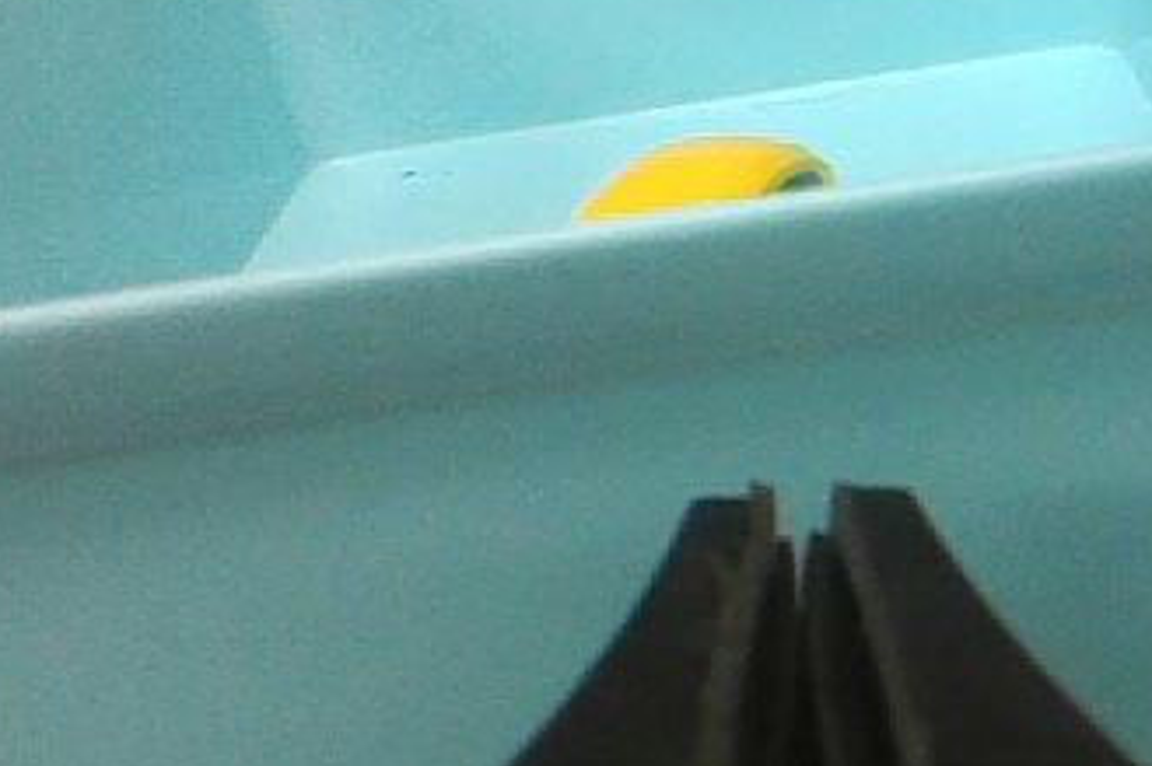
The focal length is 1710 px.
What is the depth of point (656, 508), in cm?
15.2
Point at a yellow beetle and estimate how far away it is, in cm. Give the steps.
Location: (709, 176)
Endpoints: (603, 186), (814, 153)
Size in the image = √((814 - 603)² + (186 - 153)²) = 214 px
True size ≈ 4.0 cm
Distance = focal length × true size / size in the image = 1710 × 4.0 / 214 = 32.0 cm
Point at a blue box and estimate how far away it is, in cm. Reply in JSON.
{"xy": [1146, 498], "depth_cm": 15.2}
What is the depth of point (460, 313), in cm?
14.2
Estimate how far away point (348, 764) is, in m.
0.164
